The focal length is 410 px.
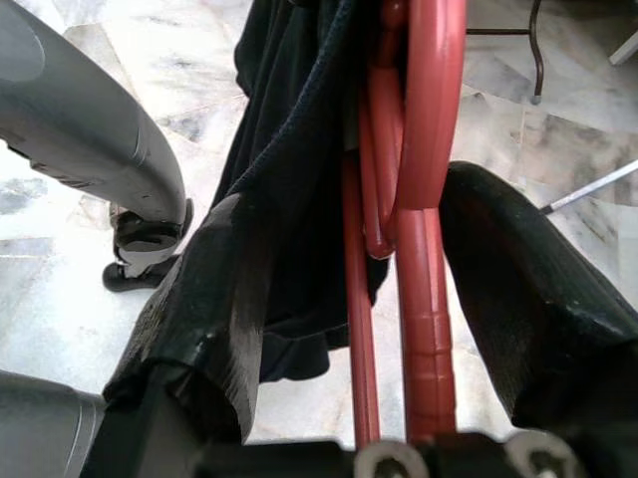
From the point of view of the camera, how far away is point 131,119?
1.044 ft

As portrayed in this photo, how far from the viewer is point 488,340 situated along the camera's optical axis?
72 mm

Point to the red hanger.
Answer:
(431, 149)

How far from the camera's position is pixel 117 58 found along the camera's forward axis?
1047 millimetres

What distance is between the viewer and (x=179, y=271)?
64 mm

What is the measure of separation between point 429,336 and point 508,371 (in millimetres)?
15

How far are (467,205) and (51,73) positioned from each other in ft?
0.93

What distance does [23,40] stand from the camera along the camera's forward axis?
24.4 cm

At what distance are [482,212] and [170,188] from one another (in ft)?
1.21

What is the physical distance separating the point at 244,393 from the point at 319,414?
30.94 inches

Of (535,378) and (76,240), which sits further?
(76,240)

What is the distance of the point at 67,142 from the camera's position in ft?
0.93

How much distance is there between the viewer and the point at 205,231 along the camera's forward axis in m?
0.07

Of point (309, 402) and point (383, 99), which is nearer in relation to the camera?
point (383, 99)

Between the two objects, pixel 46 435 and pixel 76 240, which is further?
pixel 76 240

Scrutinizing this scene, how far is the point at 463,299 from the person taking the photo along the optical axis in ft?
0.26

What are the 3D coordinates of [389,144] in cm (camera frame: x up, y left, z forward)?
(1.6, -1.3, 7.5)

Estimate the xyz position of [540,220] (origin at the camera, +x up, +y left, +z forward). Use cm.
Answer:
(0.2, -3.7, 6.8)
